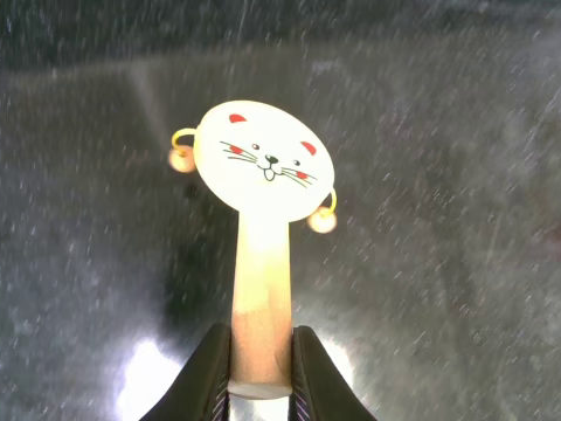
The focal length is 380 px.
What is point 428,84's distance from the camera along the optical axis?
245 mm

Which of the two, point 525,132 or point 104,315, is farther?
point 525,132

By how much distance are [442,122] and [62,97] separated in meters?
0.222

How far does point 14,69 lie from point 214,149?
0.482 ft

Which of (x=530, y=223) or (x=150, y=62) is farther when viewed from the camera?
(x=530, y=223)

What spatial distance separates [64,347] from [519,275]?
10.32 inches

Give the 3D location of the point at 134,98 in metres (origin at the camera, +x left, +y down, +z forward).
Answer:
(0.080, -0.061, 0.205)

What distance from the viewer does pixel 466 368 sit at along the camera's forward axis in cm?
22.5

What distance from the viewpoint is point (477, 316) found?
0.759 ft

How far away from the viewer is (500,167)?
24.9cm

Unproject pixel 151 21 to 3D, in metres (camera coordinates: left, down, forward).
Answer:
(0.073, -0.106, 0.211)

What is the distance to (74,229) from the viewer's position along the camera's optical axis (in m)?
0.192

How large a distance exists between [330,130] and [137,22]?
125mm

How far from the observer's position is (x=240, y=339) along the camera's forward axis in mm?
91

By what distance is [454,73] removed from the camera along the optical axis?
0.819ft

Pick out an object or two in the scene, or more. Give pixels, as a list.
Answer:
- cat-face rattle drum (265, 158)

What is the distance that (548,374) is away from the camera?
23.5 centimetres

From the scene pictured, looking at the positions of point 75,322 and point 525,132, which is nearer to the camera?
point 75,322
